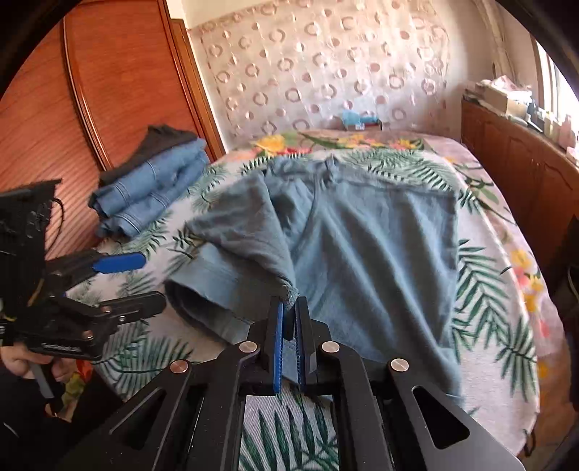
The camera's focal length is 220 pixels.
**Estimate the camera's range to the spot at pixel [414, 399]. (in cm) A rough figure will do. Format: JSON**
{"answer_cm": 5}

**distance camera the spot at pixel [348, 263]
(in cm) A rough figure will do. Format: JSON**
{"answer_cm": 17}

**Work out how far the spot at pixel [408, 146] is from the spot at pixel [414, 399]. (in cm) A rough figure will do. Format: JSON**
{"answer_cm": 124}

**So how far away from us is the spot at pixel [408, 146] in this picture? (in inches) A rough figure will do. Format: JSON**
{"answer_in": 38}

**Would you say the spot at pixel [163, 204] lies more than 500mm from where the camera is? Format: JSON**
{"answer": false}

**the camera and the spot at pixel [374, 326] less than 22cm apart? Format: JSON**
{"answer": true}

